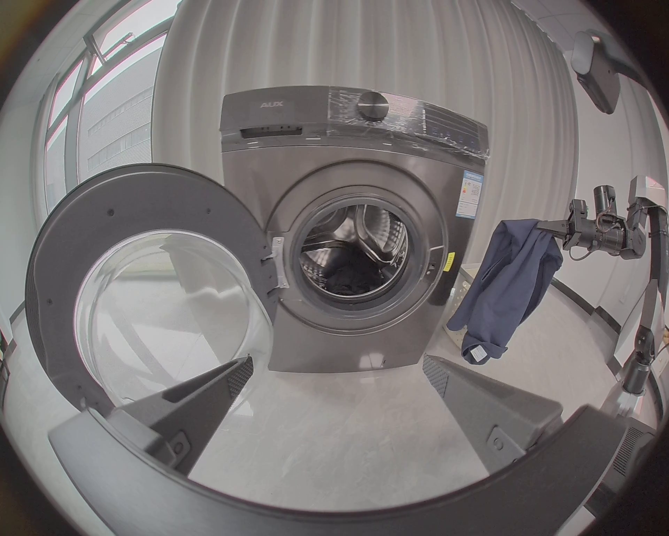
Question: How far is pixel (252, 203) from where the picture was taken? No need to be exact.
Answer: It's about 13 inches away.

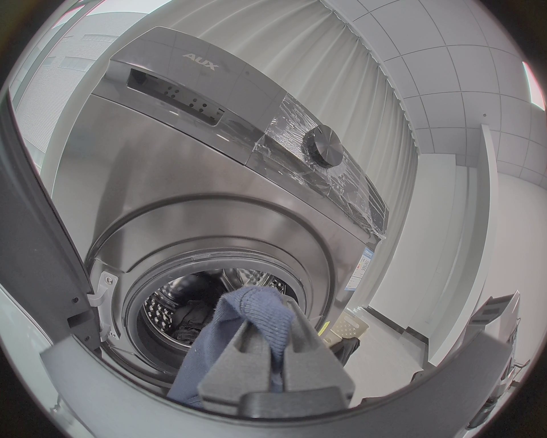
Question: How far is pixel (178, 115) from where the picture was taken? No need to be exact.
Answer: It's about 4 inches away.

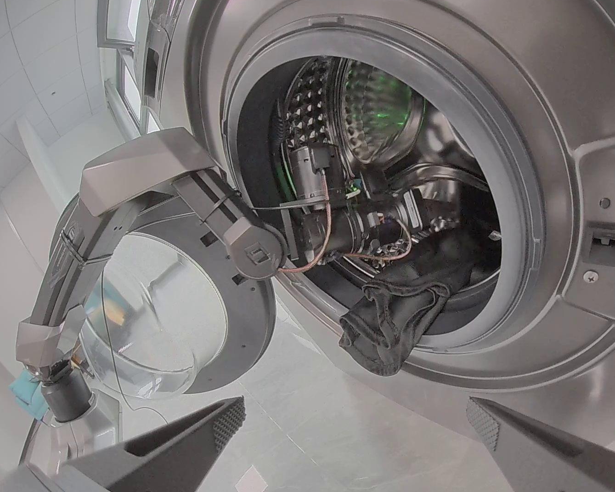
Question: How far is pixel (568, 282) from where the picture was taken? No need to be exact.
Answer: It's about 3 inches away.

